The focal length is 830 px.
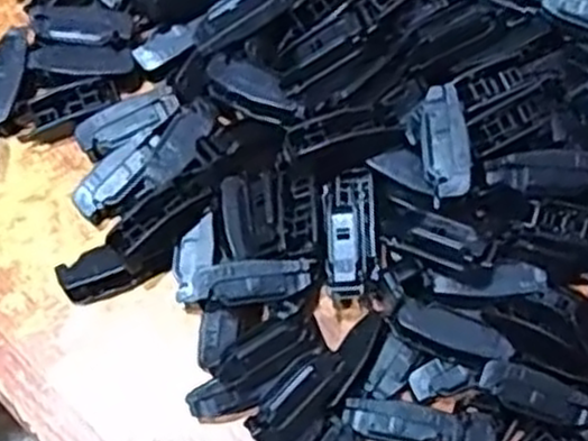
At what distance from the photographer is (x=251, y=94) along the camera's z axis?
1.225 ft

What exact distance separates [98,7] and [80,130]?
0.207ft

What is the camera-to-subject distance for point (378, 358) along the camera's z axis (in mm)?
352

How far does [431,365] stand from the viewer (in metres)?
0.349

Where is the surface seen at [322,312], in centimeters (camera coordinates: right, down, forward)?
(1.3, 4.2, 37.3)

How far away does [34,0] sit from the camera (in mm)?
410

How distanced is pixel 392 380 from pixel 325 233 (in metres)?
0.070

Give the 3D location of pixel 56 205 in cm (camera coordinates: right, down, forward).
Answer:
(-11.0, -0.6, 39.0)

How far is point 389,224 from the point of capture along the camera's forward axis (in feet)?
1.155

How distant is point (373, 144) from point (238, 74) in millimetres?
71

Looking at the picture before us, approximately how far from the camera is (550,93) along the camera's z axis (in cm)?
36.3

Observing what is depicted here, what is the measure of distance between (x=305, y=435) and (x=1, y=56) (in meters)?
0.223

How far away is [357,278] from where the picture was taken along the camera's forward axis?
345 mm

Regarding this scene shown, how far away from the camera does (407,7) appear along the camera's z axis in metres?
0.383

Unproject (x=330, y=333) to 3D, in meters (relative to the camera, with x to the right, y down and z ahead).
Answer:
(0.016, 0.052, 0.371)

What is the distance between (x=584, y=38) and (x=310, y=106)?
0.126m

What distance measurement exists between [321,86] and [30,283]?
15.7cm

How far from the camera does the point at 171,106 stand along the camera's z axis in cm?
39.1
